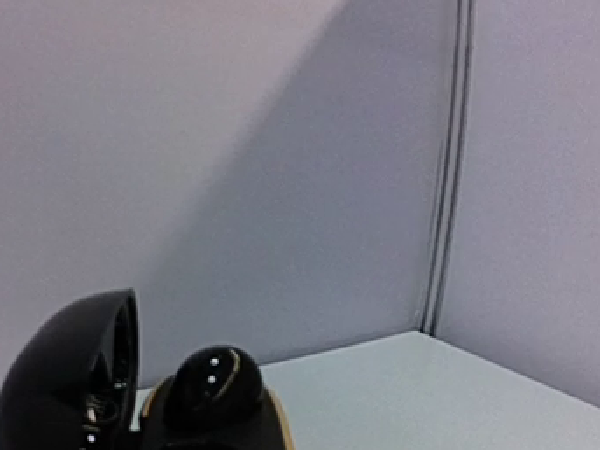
viewer distance to the surface at [525, 347]:
95.9 cm
camera depth of the surface at [41, 135]:
57.6 cm
excess range of the surface at [494, 246] relative to the surface at [69, 333]:
92.9 cm
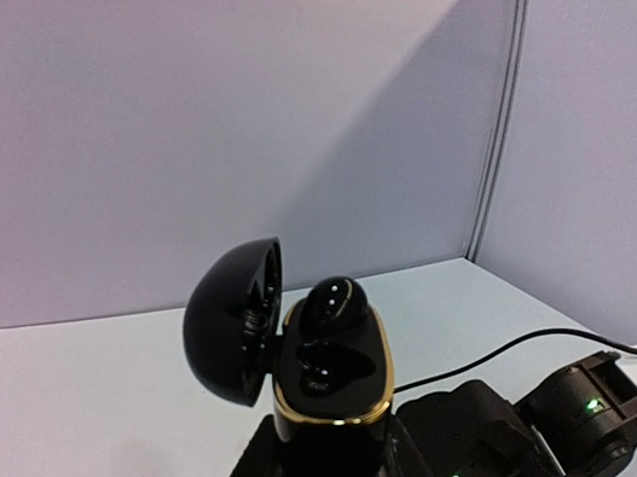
viewer distance to the surface at [237, 408]:
48.4 cm
camera depth of the surface at [588, 446]:
18.8 cm
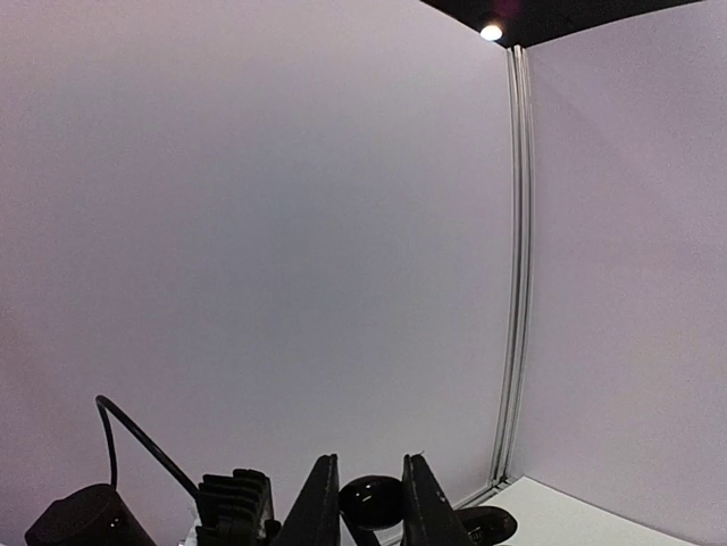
viewer distance to the surface at [317, 406]:
51.1 cm
camera depth of the surface at [565, 212]:
65.3 cm
